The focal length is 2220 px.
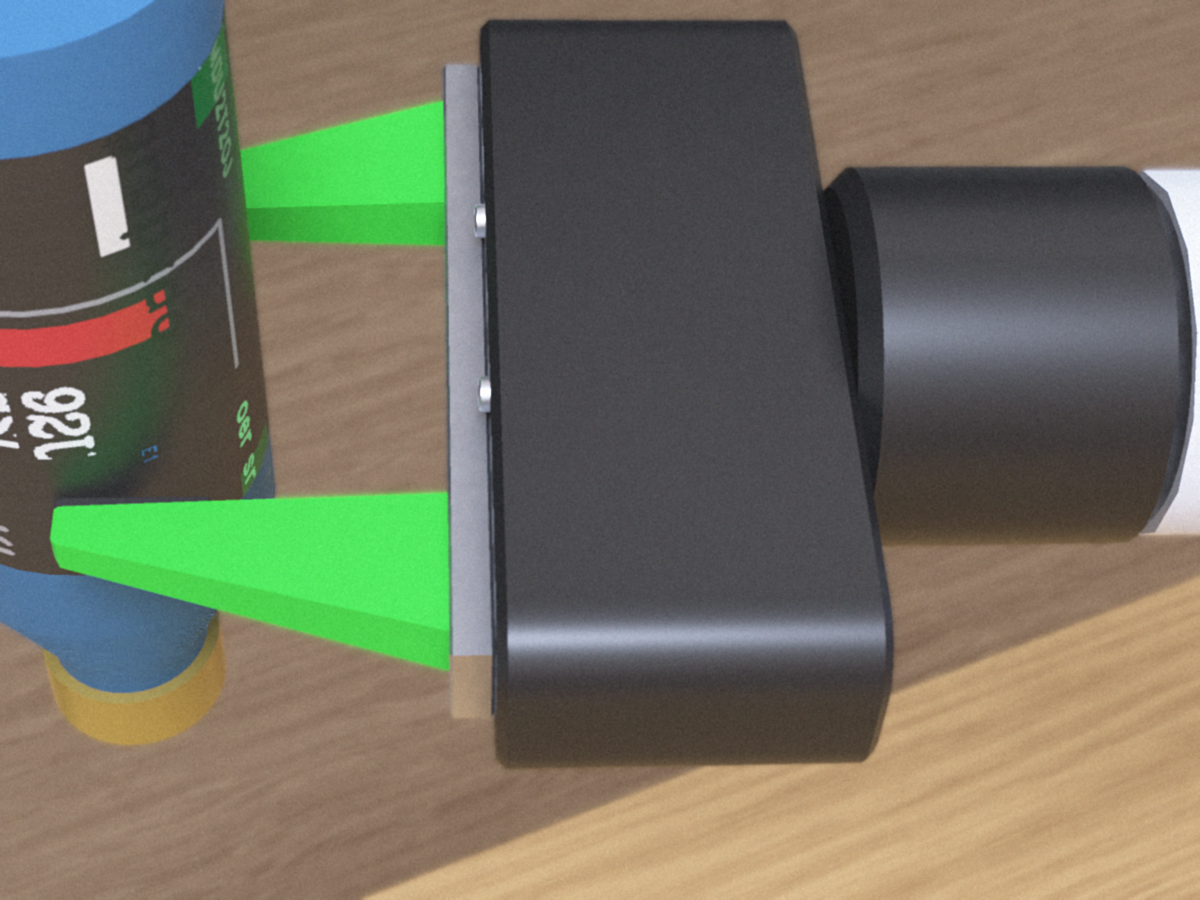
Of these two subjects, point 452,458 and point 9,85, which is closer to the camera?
point 9,85

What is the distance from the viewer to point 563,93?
1.124 ft

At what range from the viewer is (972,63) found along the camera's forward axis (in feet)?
7.04

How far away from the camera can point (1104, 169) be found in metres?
0.33

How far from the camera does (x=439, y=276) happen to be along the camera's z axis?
6.238 feet

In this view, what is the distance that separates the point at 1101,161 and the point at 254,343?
1825 mm

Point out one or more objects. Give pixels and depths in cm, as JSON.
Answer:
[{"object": "bottle", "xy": [122, 335], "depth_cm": 28.5}]

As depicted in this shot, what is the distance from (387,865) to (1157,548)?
2.137 ft

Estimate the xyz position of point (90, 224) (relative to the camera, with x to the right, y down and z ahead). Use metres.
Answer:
(-0.062, -0.027, 0.269)

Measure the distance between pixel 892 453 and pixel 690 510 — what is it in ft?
0.11

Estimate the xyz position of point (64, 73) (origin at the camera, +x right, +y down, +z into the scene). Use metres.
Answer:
(-0.060, -0.043, 0.251)

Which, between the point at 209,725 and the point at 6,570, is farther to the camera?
the point at 209,725

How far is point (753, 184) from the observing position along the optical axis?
33.2cm

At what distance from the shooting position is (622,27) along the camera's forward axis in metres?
0.35

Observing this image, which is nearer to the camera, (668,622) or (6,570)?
(668,622)

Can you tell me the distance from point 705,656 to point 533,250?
0.07m

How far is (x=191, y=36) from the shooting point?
26.4 centimetres

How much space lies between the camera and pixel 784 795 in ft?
2.21
